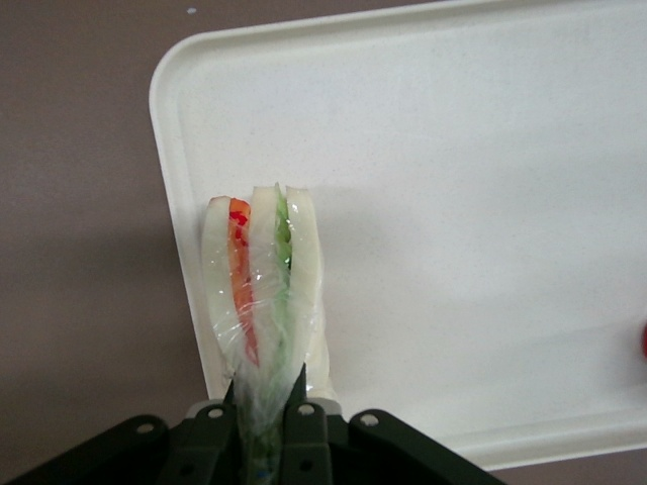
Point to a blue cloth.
blue cloth not visible
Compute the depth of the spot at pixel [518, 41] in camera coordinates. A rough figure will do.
8 inches
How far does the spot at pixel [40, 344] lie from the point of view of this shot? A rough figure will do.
9 inches
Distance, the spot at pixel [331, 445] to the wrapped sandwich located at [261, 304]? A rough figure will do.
2 inches
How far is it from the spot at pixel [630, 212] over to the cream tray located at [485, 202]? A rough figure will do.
3 inches
